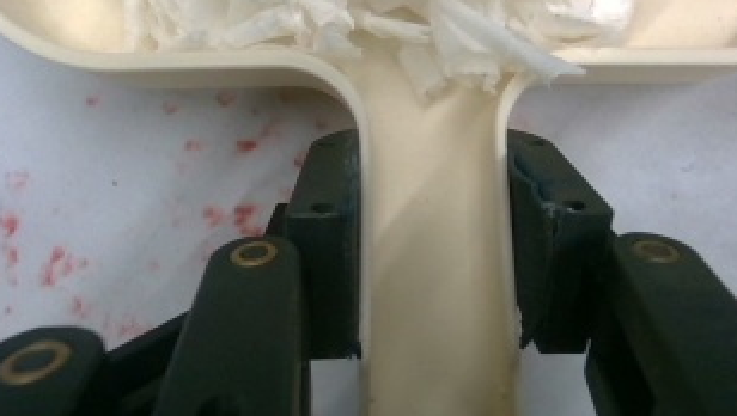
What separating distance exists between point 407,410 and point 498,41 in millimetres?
64

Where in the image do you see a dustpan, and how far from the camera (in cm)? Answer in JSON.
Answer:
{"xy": [436, 316], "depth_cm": 9.2}

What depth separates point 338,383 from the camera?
0.109 meters

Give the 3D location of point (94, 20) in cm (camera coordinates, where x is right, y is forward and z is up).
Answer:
(-5.1, 9.9, 3.5)

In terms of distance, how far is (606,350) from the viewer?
0.224 ft

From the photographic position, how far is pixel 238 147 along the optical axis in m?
0.116

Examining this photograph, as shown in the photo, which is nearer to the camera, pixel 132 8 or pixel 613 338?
pixel 613 338

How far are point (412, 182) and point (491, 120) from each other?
0.018 m

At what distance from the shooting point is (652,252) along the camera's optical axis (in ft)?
0.218

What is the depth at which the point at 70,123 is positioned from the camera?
118 mm

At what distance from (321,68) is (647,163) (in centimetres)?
7.7

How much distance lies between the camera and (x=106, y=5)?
3.89 inches

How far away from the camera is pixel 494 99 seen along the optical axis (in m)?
0.090

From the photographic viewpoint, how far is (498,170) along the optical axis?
0.087 metres

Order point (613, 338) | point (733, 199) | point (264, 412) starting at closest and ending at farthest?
point (264, 412) < point (613, 338) < point (733, 199)

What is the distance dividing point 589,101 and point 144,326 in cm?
11.0

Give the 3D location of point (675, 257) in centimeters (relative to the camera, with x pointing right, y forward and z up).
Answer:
(4.0, 6.5, -0.6)

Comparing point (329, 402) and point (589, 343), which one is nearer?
point (589, 343)
